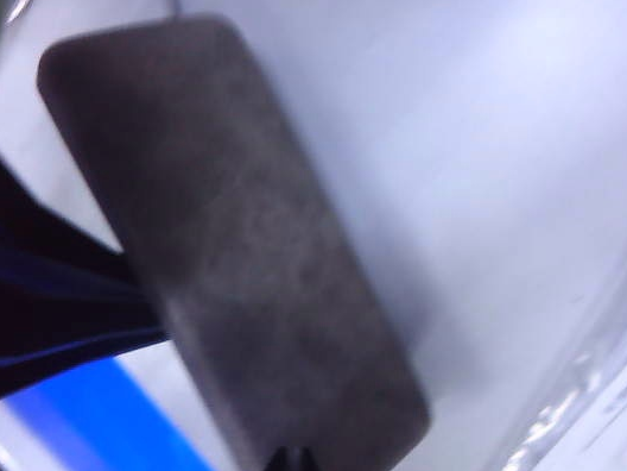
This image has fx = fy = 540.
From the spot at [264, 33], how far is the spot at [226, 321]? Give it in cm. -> Just about 11.4 centimeters.
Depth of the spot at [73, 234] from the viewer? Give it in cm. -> It's 15.3 centimeters away.
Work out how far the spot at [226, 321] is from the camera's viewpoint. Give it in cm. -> That's 15.2 centimeters.
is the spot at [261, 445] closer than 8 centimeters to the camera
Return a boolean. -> false
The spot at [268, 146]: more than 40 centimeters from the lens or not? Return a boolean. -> false
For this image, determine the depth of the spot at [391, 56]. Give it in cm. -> About 19.2 centimeters.
